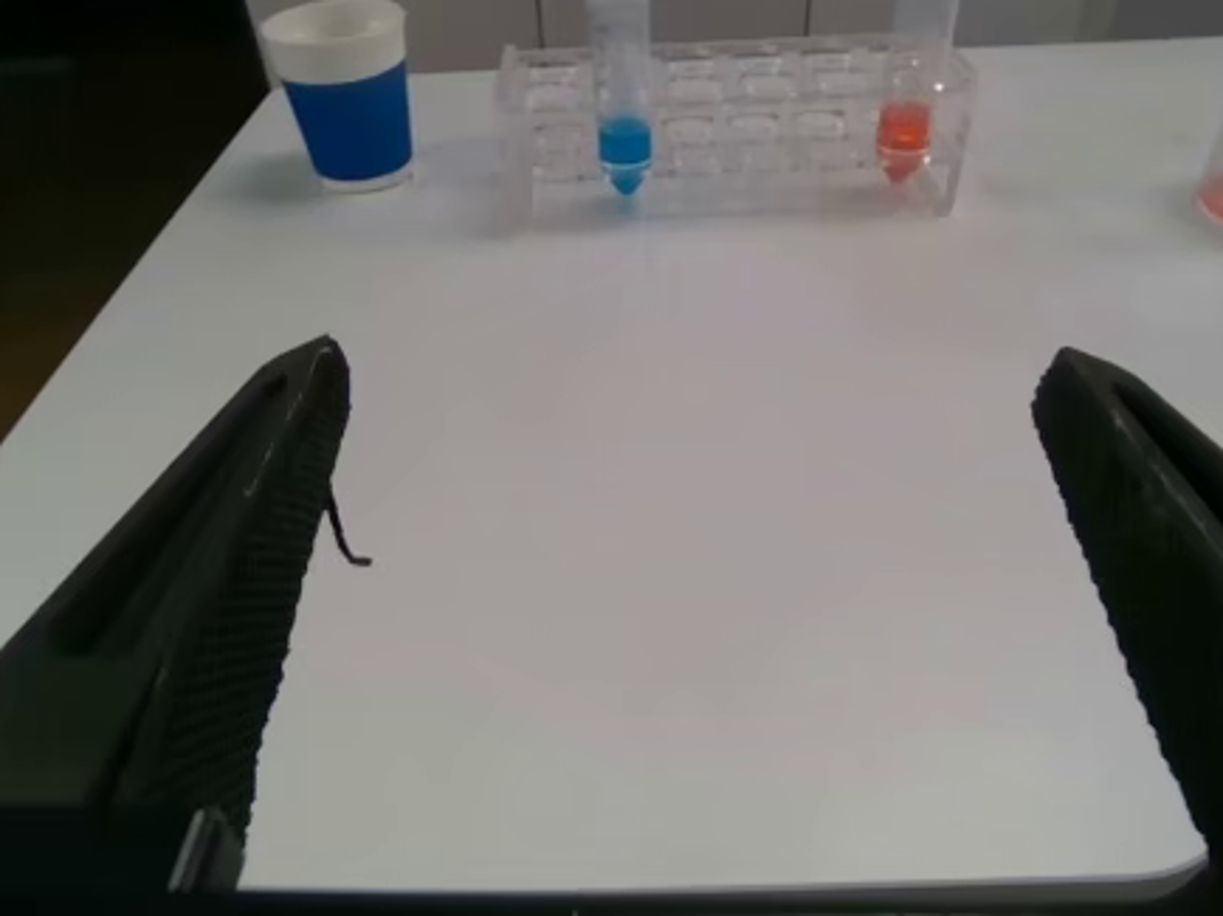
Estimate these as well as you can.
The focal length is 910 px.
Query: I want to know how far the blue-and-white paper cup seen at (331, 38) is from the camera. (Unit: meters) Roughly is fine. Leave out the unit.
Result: 0.52
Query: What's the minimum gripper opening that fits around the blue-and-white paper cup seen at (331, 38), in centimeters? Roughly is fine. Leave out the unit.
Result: 6
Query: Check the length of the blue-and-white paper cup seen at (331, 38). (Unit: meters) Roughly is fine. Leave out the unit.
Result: 0.11
